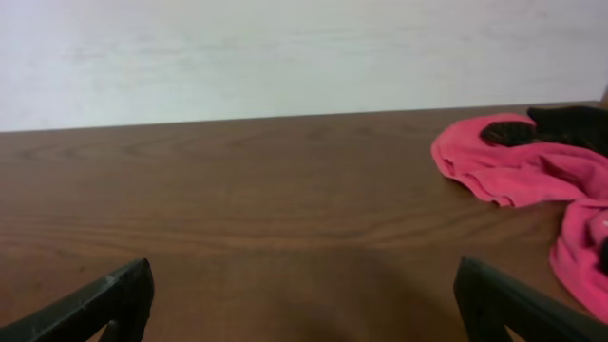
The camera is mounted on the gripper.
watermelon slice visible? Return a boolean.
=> False
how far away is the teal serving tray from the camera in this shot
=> No teal serving tray in view, so I can't say.
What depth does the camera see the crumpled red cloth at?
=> Approximately 0.408 meters
